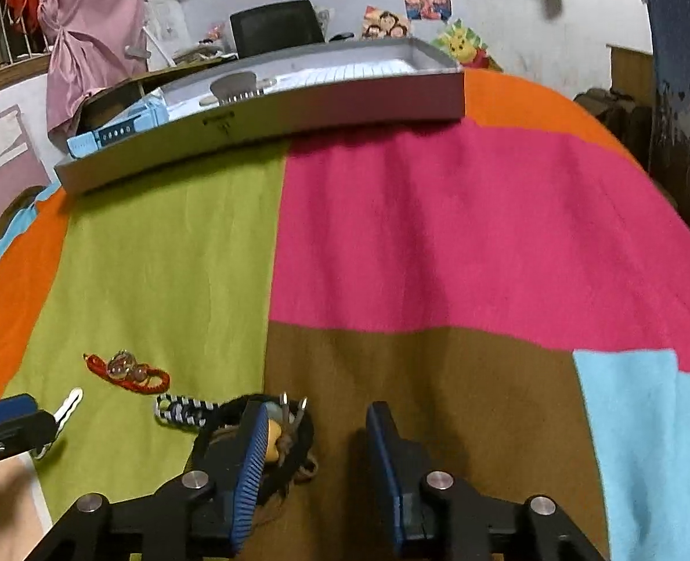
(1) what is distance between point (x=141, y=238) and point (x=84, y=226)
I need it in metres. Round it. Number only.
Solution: 0.08
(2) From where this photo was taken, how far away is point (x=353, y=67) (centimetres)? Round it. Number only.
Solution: 36
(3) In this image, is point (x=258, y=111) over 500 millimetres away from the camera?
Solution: nope
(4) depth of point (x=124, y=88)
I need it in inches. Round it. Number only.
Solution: 34
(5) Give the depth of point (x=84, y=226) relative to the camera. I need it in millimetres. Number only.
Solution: 247
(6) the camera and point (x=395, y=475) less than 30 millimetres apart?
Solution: nope
